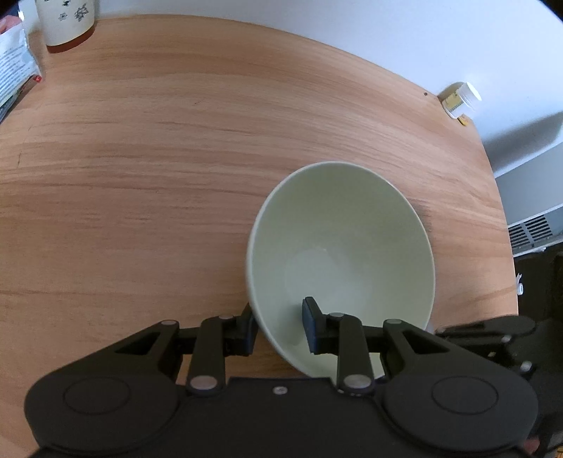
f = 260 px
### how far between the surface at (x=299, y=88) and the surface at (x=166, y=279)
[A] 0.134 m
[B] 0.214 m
B

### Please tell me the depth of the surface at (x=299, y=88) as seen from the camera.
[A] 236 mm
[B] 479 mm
A

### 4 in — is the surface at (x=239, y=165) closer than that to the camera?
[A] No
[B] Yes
A

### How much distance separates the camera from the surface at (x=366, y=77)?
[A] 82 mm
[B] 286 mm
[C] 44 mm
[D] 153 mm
B

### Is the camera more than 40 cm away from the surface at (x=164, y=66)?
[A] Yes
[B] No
B

